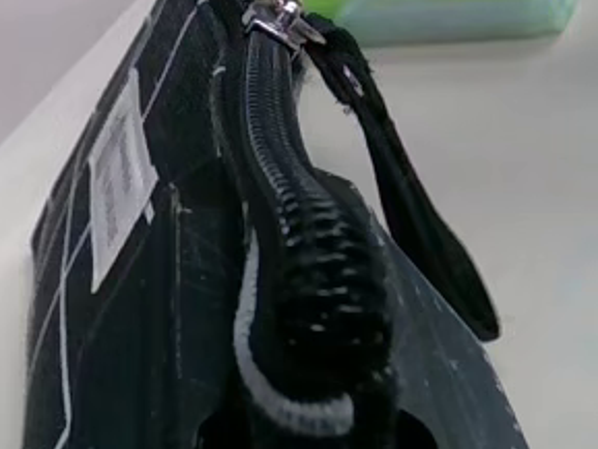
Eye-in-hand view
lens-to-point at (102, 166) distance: 129 millimeters.
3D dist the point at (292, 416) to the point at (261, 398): 3 millimeters.
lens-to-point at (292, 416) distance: 64 millimeters.
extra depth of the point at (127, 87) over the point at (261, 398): 79 millimeters.
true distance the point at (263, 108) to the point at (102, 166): 57 millimeters.
